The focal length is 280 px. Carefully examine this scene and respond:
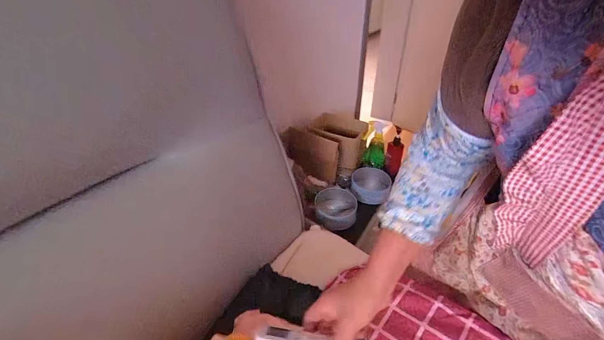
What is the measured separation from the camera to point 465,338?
1.676 feet

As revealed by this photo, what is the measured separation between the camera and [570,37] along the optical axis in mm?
151

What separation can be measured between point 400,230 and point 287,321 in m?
0.270

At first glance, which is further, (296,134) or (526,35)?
(296,134)

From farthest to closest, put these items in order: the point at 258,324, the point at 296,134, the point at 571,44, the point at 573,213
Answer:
the point at 296,134 > the point at 258,324 > the point at 573,213 > the point at 571,44

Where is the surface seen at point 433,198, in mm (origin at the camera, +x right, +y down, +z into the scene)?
(179, 38, 378)

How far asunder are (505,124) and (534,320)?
41.0 centimetres

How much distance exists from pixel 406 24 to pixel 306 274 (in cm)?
214.5

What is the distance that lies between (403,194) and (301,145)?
1.912 feet

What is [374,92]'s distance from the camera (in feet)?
8.240

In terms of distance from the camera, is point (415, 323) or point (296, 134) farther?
point (296, 134)

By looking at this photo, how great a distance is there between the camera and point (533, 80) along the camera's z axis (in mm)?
173

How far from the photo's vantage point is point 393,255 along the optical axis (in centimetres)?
38.5

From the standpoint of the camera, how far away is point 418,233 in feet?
1.252

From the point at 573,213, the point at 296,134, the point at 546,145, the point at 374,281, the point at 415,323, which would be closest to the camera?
the point at 546,145

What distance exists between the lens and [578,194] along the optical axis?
190 millimetres

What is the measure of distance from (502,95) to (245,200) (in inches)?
21.49

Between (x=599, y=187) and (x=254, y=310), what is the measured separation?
0.500m

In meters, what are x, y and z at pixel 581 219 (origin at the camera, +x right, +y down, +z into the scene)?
(0.199, 0.035, 0.197)

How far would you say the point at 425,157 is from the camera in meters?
0.375

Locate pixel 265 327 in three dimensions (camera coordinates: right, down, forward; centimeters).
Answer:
(-6.4, 27.2, 48.0)

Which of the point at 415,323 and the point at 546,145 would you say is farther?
the point at 415,323

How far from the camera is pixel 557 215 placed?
210 millimetres
